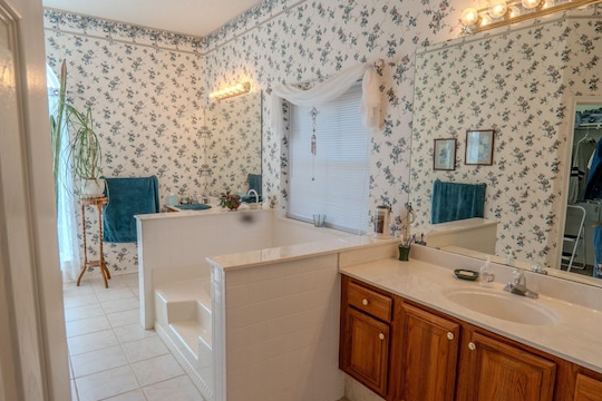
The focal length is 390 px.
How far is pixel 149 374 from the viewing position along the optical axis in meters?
2.61

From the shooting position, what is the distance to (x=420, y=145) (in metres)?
2.40

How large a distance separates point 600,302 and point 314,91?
7.49 feet

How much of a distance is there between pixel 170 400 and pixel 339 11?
290 cm

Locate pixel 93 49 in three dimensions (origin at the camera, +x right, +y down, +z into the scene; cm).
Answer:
(-228, -165, 428)

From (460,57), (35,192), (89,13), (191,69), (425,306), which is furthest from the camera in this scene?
(191,69)

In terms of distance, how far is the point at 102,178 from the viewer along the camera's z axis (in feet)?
14.2

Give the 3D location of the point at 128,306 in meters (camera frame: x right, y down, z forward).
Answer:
(-1.67, 1.03, 3.72)

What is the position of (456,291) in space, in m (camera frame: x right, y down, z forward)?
(0.78, 0.46, 1.94)

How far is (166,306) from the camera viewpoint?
299 centimetres

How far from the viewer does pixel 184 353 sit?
2693 mm

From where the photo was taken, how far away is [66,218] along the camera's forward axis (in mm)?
4290

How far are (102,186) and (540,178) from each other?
3912 mm

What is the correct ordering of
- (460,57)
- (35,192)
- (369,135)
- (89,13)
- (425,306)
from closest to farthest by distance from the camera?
1. (35,192)
2. (425,306)
3. (460,57)
4. (369,135)
5. (89,13)

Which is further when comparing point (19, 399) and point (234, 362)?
point (234, 362)

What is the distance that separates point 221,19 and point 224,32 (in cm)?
23

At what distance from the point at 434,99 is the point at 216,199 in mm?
3125

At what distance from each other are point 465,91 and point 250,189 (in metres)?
2.47

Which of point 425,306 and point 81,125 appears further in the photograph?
point 81,125

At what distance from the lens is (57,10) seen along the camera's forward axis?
403cm

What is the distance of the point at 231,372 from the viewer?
1940 mm

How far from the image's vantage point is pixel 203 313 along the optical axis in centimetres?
291

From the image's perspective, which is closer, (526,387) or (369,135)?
(526,387)
